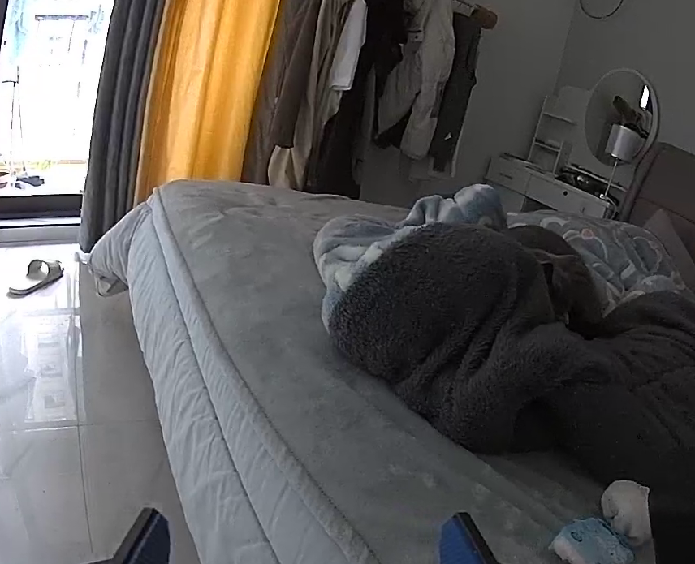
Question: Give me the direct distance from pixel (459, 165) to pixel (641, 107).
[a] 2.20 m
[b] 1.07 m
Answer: b

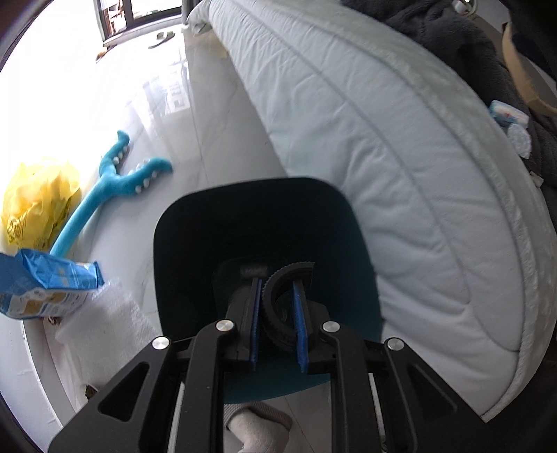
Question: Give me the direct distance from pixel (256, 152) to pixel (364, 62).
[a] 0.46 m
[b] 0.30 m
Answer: a

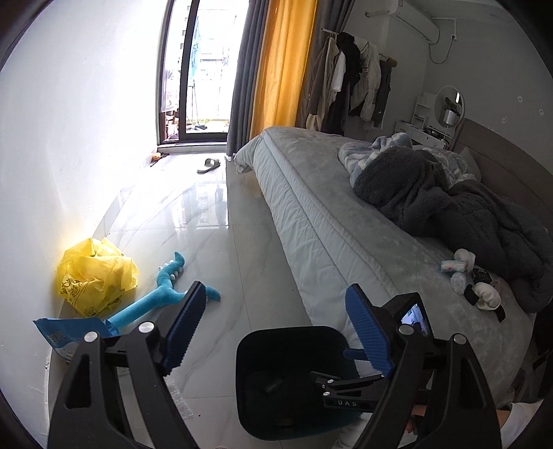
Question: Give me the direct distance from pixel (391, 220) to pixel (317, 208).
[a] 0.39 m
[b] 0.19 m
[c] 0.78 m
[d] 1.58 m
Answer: b

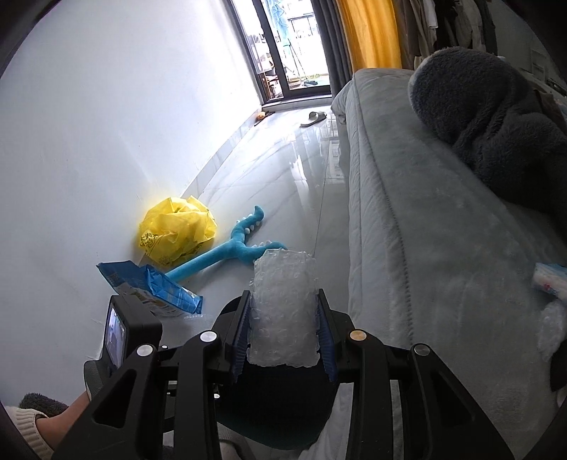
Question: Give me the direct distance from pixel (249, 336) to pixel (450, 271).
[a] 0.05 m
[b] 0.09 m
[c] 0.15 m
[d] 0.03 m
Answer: c

